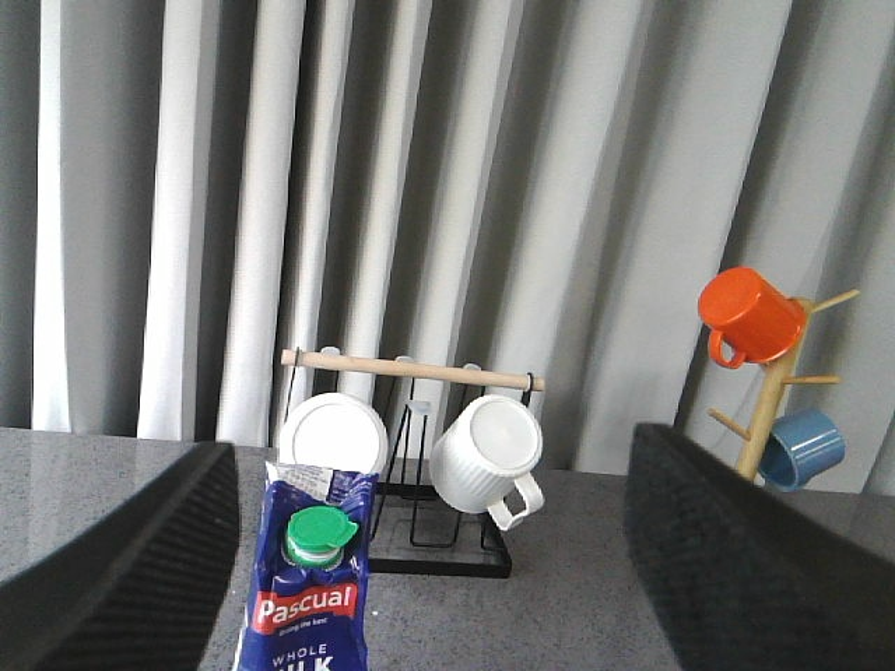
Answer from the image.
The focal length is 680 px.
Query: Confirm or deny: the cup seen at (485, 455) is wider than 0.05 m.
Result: yep
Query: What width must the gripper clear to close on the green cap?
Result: 0.033 m
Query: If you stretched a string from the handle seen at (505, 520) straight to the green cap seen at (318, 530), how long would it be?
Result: 0.324 m
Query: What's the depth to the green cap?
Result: 0.348 m
